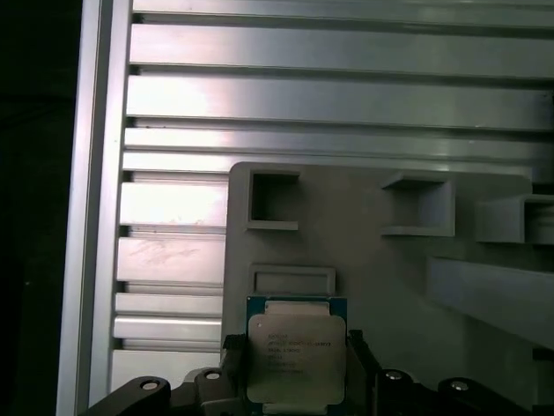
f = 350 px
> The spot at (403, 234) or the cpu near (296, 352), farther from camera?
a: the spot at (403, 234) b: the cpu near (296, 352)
a: the spot at (403, 234)
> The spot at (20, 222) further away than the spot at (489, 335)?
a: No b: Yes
b: Yes
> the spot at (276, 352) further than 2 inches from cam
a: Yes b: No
a: Yes
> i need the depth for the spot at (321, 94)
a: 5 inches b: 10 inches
b: 10 inches
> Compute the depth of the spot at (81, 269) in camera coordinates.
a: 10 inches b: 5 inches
a: 10 inches
